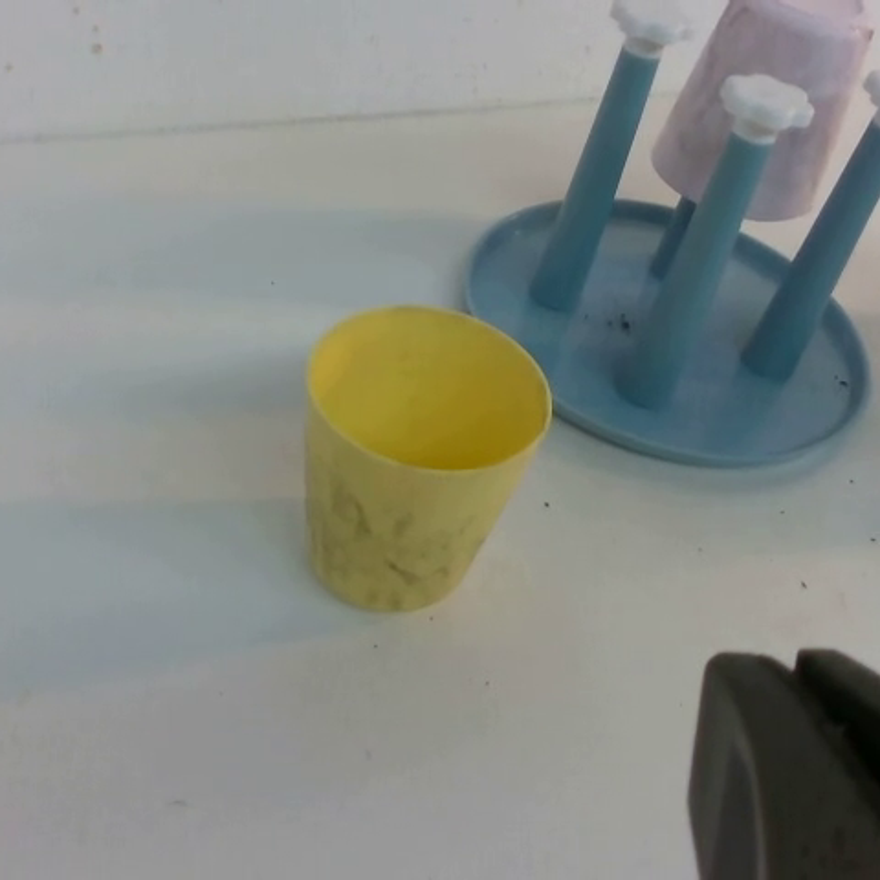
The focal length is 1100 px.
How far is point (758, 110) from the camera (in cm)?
40.1
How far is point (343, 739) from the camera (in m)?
0.36
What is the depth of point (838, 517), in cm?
46.9
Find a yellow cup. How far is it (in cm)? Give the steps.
Position in the image: (429, 404)
Opposite edges: (429, 308), (429, 602)
Size in the image = 602 − 308 = 294 px
True size ≈ 10.4 cm
Depth = focal length × true size ÷ size in the image = 1100 × 10.4 ÷ 294 = 38.9 cm
